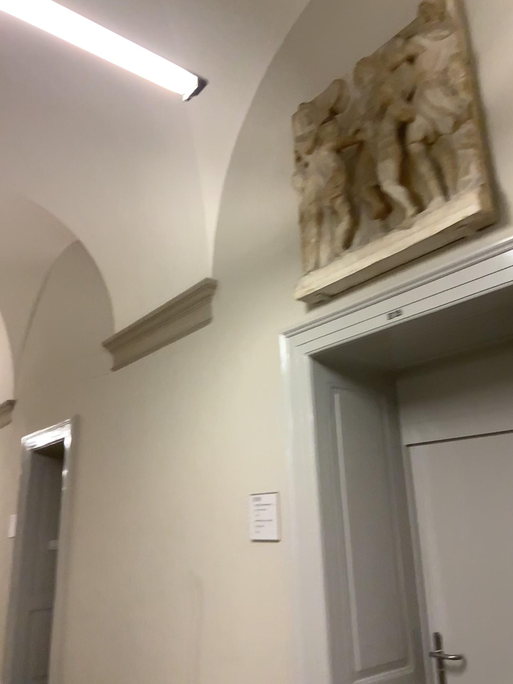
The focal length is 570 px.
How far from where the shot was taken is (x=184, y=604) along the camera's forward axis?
3.16 meters

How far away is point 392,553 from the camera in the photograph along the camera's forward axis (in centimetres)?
269

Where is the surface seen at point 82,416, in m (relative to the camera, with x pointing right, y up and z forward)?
(-1.37, -0.65, 4.52)

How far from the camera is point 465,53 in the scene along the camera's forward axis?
219cm

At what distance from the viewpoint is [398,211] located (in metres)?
2.22

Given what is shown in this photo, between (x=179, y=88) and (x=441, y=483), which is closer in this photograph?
(x=179, y=88)

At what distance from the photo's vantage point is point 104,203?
172 inches

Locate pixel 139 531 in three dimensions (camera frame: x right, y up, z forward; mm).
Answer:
(-761, -1287, 3725)

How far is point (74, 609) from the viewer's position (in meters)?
4.17

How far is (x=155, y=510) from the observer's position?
3.61 meters

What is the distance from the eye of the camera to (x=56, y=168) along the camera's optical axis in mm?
4473

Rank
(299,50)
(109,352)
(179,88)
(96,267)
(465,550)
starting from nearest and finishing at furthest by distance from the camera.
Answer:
(179,88) < (465,550) < (299,50) < (109,352) < (96,267)

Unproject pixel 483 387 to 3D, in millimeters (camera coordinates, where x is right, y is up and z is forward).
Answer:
(1052, -243, 2629)

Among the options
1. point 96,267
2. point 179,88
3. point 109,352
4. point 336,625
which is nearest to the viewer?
point 179,88

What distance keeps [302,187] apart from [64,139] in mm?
2357

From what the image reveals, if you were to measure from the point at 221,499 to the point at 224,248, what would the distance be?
58.4 inches

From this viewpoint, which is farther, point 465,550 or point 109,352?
point 109,352

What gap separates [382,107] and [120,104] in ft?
6.63

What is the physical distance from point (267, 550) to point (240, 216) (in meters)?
1.87

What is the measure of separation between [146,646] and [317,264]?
2546 mm

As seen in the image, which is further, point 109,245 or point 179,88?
point 109,245

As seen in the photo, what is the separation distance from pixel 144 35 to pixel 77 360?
104 inches

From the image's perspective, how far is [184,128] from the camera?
3.62 meters
